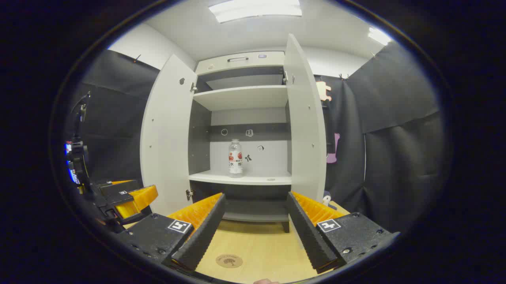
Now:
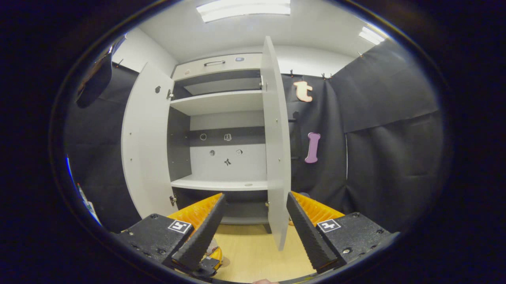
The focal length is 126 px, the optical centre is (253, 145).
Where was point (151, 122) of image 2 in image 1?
[174, 112]
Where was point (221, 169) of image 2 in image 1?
[241, 164]
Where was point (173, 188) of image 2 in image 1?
[190, 182]
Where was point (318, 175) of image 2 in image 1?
[337, 176]
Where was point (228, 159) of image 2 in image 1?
[249, 155]
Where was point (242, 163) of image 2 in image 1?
[263, 159]
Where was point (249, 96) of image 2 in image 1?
[273, 90]
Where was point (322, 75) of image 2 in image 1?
[340, 76]
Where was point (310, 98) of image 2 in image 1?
[329, 98]
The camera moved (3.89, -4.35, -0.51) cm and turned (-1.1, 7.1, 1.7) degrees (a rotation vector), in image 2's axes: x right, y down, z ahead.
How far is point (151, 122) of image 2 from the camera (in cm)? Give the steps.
Same point in image 1: (174, 112)
Lens distortion: too large to triangulate
Depth by eye ≈ 38.8 cm
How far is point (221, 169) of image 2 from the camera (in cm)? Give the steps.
Same point in image 1: (241, 164)
Lens distortion: small
Without the rotation = (241, 164) rotated by (1.1, -7.1, -1.7) degrees = (226, 162)
Shift in y = 162 - 169 = -7 px, too small to triangulate
Depth by eye ≈ 81.1 cm
